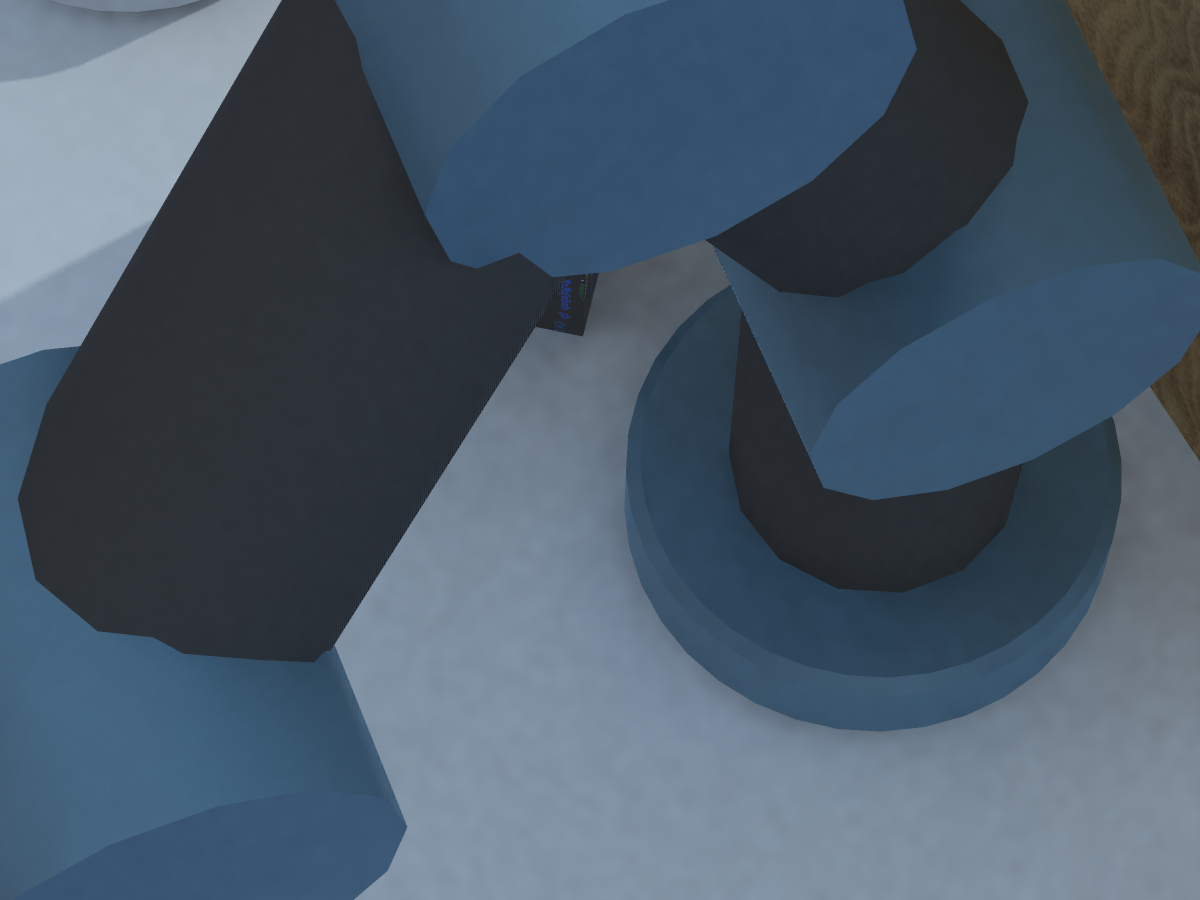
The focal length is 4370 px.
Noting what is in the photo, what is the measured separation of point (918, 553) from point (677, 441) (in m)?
0.085

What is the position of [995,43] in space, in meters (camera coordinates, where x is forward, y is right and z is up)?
(1.066, 0.097, 0.099)

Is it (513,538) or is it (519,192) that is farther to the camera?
(513,538)

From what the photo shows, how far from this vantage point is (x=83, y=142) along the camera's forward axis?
1343 mm

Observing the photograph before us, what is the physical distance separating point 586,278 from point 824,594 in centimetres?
12.3

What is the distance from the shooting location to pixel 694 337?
1.278 metres

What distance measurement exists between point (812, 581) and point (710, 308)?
0.301 feet

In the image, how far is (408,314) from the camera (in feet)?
3.038

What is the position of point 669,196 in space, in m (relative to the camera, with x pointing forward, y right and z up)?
(0.930, 0.015, 0.054)

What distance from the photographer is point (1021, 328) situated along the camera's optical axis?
106.4cm

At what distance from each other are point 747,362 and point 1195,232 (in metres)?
0.137

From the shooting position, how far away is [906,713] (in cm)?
124.8

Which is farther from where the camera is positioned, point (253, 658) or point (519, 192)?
point (253, 658)

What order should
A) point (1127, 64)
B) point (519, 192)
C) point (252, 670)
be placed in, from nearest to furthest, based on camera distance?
point (519, 192) < point (252, 670) < point (1127, 64)

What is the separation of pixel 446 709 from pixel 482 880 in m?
0.053

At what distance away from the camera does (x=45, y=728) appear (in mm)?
953

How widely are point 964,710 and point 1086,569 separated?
5.4 centimetres

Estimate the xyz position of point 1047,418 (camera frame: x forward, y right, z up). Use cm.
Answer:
(112.1, 11.5, 0.8)

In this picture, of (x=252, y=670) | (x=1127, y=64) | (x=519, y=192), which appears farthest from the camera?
(x=1127, y=64)

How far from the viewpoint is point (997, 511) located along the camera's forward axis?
1.232 metres

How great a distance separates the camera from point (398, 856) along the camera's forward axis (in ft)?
4.083

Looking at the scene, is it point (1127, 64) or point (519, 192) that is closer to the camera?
point (519, 192)

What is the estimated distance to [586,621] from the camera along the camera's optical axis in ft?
4.188
